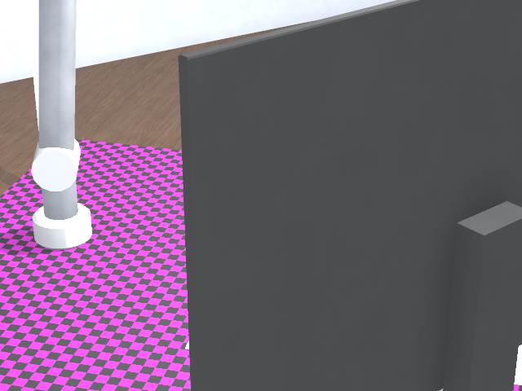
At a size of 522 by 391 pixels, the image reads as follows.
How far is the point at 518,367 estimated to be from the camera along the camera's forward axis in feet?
3.63

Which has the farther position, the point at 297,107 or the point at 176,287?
the point at 176,287

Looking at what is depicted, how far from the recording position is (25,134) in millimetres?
3287

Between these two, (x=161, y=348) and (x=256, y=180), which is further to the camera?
(x=161, y=348)

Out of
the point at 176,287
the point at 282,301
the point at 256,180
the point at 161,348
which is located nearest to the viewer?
the point at 256,180

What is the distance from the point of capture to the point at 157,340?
1156mm

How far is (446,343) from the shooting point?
0.83 meters

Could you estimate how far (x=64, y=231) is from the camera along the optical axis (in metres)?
1.32

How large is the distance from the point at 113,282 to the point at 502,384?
546 mm

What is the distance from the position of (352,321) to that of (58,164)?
629 millimetres

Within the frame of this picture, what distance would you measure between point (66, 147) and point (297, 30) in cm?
71.4

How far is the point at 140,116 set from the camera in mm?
3414

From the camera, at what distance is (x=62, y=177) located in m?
1.30

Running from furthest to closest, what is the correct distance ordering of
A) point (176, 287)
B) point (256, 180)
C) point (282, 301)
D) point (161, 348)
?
point (176, 287), point (161, 348), point (282, 301), point (256, 180)

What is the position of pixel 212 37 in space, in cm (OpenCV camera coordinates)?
(-18.0, -58.4, 409.0)

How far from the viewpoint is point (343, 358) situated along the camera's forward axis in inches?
29.74

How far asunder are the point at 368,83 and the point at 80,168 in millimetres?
930

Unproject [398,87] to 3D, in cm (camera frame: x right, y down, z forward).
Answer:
(8.7, -6.8, 69.6)

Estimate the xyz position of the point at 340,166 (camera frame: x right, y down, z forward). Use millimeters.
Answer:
(49, -18, 686)

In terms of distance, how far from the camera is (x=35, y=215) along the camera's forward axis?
4.397 ft

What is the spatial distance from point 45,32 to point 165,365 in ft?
1.31

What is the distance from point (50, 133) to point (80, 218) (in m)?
0.12
